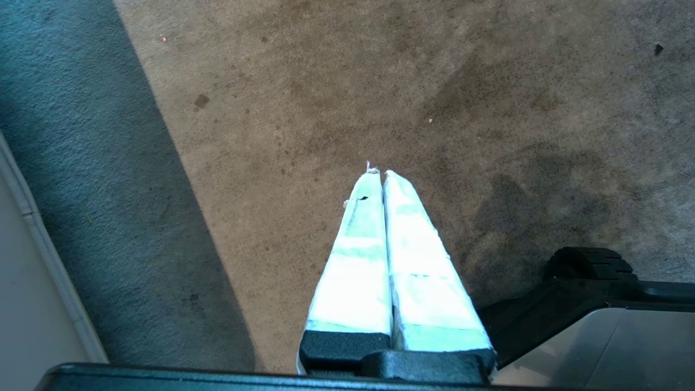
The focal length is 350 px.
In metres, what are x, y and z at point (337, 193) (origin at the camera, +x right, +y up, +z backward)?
(-0.018, 0.014, -0.578)

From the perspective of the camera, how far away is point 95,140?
0.579 m

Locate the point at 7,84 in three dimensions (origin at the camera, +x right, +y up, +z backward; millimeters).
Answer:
(-555, 192, -570)

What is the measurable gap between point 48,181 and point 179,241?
24.3 cm

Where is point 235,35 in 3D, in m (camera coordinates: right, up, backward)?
(-0.176, 0.262, -0.547)

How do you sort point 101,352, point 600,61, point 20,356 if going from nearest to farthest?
point 20,356 → point 101,352 → point 600,61

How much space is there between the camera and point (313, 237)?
590mm

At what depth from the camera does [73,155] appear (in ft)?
1.913

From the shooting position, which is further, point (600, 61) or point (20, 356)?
point (600, 61)

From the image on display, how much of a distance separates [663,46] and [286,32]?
1.882 ft

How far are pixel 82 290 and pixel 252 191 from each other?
1.172 feet

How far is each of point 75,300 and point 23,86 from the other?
14.86 inches

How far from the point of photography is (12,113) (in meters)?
0.576

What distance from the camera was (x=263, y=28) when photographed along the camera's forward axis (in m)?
0.544

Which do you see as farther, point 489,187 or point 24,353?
point 489,187

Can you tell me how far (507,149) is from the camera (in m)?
0.559

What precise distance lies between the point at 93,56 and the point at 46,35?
7.8 centimetres

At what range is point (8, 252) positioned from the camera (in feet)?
1.271

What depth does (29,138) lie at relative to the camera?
581 mm

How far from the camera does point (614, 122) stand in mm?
547

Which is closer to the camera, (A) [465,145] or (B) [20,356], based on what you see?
(B) [20,356]

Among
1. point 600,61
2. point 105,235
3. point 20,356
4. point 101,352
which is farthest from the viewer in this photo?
point 105,235

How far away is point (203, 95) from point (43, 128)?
0.910 feet
